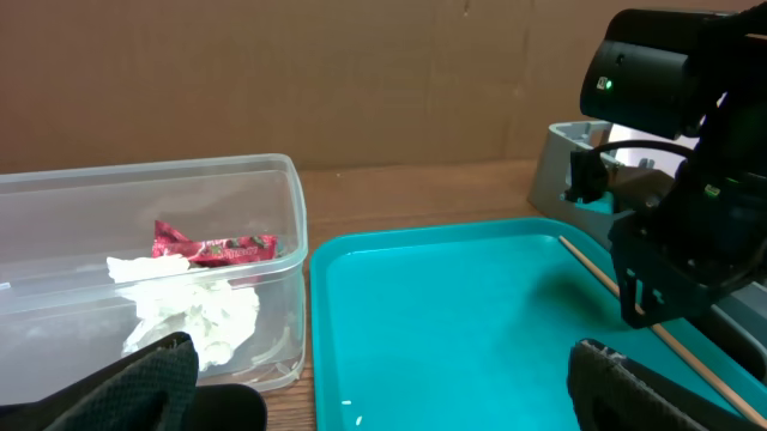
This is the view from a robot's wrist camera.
the red sauce packet lateral side relative to the gripper: left
forward gap from the gripper tips along the gripper's axis to the red sauce packet: 0.219m
